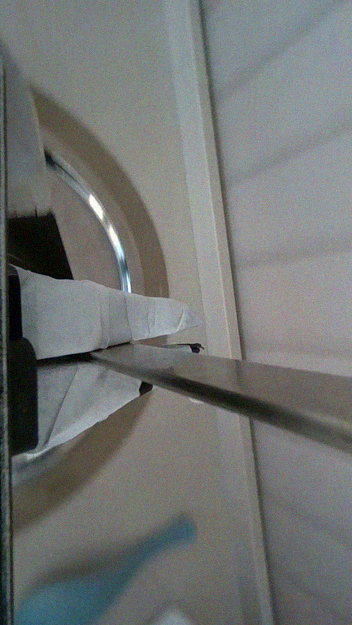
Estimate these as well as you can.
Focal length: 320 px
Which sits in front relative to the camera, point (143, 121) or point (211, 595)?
point (143, 121)
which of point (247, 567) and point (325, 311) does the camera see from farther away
point (247, 567)
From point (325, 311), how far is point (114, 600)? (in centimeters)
around 28.7 cm
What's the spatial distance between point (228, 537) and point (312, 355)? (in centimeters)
around 22.4 cm
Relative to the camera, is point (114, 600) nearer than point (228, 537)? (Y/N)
Y
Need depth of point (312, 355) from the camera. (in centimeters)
around 25.7 cm
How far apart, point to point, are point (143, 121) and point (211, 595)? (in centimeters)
around 46.5 cm
